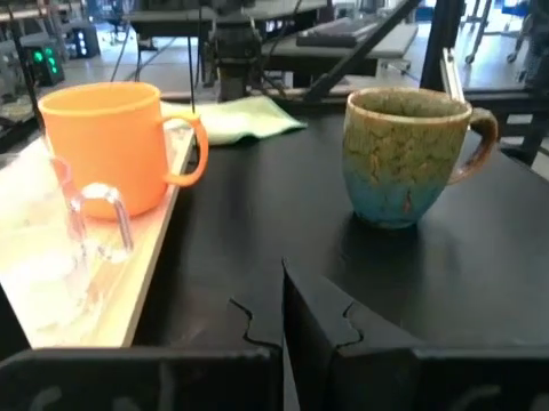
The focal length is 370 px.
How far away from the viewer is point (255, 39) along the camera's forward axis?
2.057ft

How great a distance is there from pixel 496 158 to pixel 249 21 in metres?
0.42

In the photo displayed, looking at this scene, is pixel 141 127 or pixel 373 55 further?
pixel 373 55

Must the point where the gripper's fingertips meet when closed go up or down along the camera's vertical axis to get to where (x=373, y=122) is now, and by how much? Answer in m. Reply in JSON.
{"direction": "up", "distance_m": 0.085}

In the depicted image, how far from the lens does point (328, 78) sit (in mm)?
651

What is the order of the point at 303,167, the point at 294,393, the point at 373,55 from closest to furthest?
the point at 294,393 < the point at 303,167 < the point at 373,55

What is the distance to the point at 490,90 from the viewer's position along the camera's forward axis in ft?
2.25

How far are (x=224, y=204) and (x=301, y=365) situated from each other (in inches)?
12.37

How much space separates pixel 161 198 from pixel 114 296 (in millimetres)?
107

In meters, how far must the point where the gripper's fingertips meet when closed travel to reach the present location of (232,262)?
0.21

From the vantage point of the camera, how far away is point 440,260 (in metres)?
0.32

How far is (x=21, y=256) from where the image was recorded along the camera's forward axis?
0.517 ft

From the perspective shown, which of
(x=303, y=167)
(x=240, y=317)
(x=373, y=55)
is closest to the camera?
(x=240, y=317)

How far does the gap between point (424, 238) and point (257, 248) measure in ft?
0.49

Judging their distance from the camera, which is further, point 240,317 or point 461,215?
point 461,215

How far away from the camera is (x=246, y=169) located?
0.46 m

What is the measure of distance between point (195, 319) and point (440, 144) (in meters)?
0.23

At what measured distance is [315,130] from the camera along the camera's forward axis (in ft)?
1.87

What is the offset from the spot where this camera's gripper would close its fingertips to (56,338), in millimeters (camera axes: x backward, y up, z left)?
(-77, -51, 118)

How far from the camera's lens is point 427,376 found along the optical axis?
0.04 metres

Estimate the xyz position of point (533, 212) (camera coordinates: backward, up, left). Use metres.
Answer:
(-0.377, -0.007, -0.252)

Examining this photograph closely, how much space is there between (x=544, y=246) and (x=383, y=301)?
0.551 ft

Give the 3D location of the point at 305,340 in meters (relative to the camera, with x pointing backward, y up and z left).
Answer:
(-0.076, -0.028, -0.006)

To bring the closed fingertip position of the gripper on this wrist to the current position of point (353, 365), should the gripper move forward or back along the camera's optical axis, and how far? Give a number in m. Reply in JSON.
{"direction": "back", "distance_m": 0.057}

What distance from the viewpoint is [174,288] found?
0.28 meters

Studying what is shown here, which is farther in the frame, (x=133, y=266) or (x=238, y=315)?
(x=133, y=266)

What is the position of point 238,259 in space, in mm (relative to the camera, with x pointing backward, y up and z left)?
(-313, -46, 31)
